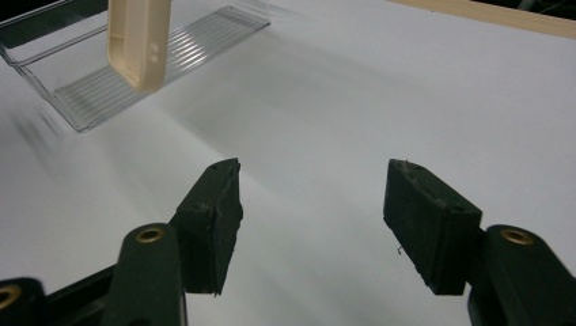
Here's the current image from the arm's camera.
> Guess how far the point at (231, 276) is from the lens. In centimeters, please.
About 17.3 centimeters
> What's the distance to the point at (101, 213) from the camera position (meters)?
About 0.211 meters
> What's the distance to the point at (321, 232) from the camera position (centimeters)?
About 18.4 centimeters
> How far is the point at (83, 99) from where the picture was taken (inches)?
About 12.0 inches
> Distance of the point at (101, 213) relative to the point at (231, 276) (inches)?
About 4.4 inches
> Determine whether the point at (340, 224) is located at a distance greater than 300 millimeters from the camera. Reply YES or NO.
NO
